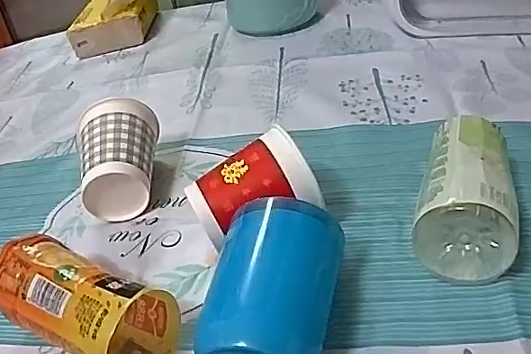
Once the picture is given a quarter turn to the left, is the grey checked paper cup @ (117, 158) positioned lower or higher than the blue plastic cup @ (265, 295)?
lower
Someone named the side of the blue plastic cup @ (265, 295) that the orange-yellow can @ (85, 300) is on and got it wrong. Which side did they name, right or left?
right
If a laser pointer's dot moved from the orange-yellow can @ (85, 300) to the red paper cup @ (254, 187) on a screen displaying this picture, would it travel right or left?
right
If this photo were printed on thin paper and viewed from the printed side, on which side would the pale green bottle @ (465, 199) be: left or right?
right
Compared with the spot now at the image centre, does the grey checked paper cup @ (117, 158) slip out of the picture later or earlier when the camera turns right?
earlier
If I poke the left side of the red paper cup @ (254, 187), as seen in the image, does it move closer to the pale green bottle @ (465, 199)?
yes
